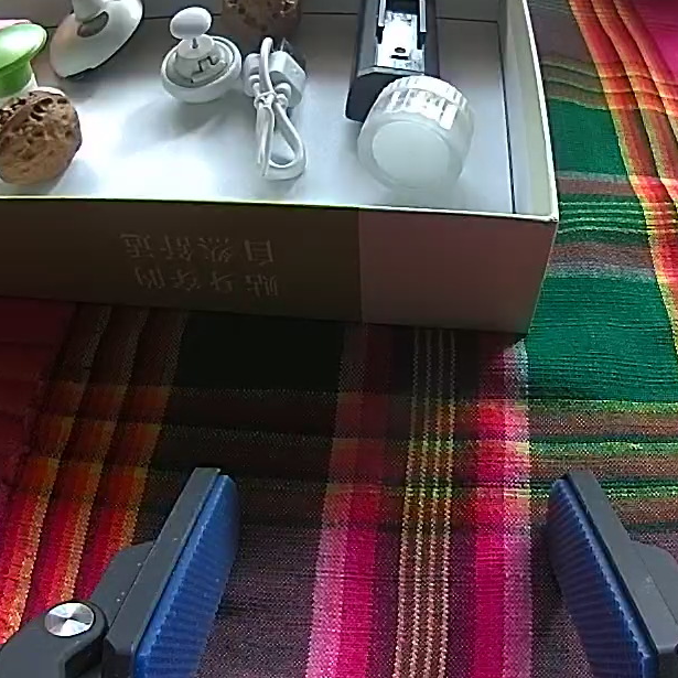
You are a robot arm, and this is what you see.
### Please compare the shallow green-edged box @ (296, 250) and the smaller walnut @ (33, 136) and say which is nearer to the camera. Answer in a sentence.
It looks like the shallow green-edged box is nearer.

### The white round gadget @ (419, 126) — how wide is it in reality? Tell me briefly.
Close to 2.6cm.

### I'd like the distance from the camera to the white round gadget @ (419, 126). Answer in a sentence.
I'd estimate 15.9cm.

